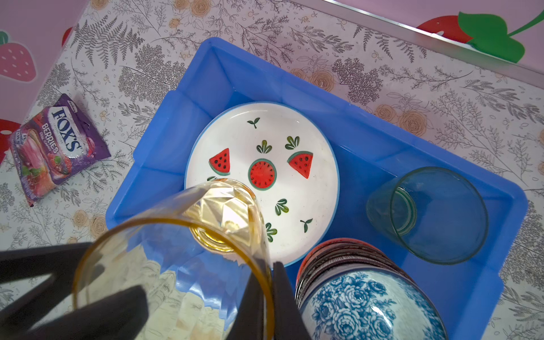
Q1. Am I right that the blue plastic bin seen at [164, 141] is closer to the camera than the surface at [424, 175], or not?
A1. No.

Q2. Am I right that the watermelon plate seen at [309, 206] is closer to the camera than the purple candy bag seen at [59, 147], or not?
A2. Yes.

Q3. Am I right that the surface at [79, 48] is closer to the camera than the green tumbler seen at [426, 214], or not?
A3. No.

Q4. Am I right that the surface at [188, 78] is closer to the camera than the surface at [378, 64], or not?
A4. Yes.

Q5. Am I right that the surface at [241, 132] is closer to the camera than the surface at [414, 152], or not?
A5. No.

